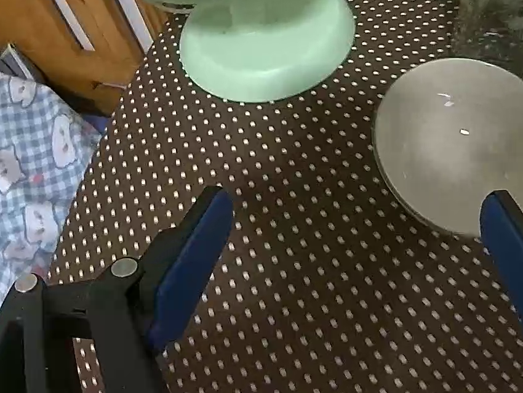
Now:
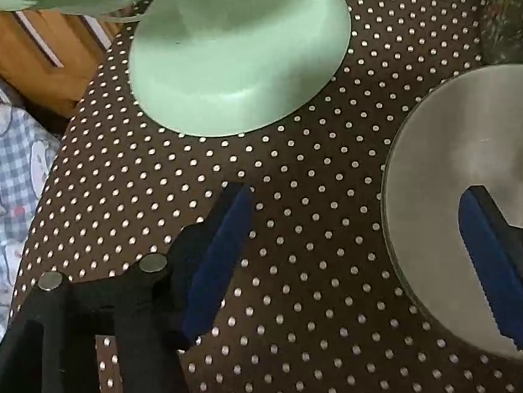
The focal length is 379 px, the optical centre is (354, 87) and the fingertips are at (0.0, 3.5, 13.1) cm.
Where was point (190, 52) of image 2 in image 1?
[235, 38]
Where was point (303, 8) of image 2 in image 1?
[320, 13]
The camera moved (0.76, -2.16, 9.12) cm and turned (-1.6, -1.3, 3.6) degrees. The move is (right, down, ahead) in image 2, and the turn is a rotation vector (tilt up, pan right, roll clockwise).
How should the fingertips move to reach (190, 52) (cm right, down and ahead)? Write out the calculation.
Match in image 1: (235, 38)
Lens distortion: too large to triangulate
Estimated depth ≈ 23.6 cm
Right of the camera ≈ -11.0 cm
Down from the camera ≈ -2.4 cm
Offset = (right, down, depth) − fingertips = (-11.0, -2.4, 23.6) − (0.0, 3.5, 13.1) = (-11.0, -5.9, 10.5) cm
Between the fingers? no
